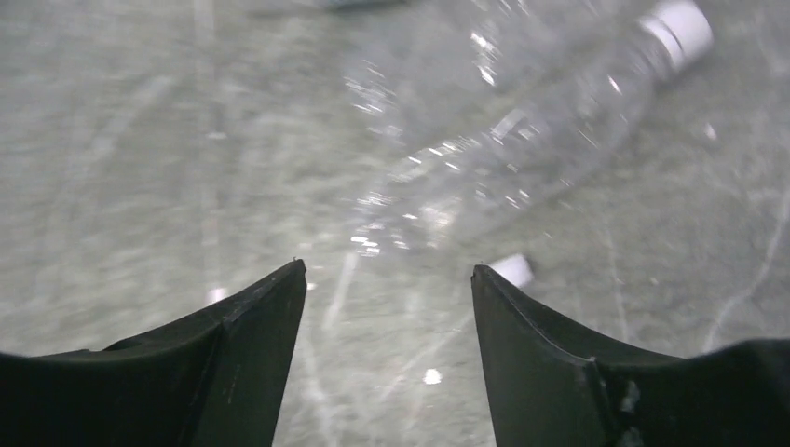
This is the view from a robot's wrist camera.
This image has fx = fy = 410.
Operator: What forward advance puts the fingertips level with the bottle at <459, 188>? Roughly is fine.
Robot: 0.10m.
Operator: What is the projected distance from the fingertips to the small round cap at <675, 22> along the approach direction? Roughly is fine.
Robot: 0.12m.
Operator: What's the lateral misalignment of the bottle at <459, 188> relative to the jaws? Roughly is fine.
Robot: Right: 0.04m.
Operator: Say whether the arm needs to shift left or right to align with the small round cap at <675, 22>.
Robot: Right.
